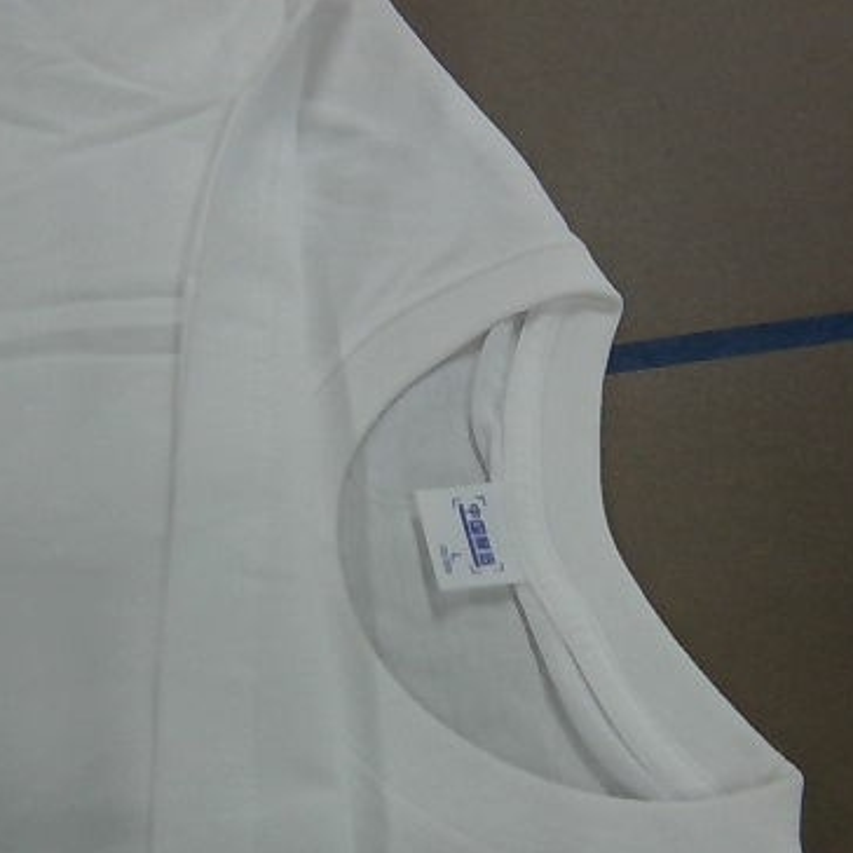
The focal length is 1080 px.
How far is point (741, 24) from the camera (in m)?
0.397
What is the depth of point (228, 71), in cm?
37.6
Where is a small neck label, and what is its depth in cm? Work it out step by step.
Location: (460, 519)
Opposite edges: (424, 546), (502, 528)
Apparent span = √((502 - 424)² + (546 - 528)²) = 80 px
True span ≈ 2.1 cm
Depth = focal length × true span / apparent span = 1080 × 2.1 / 80 = 28.4 cm
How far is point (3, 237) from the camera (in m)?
0.339
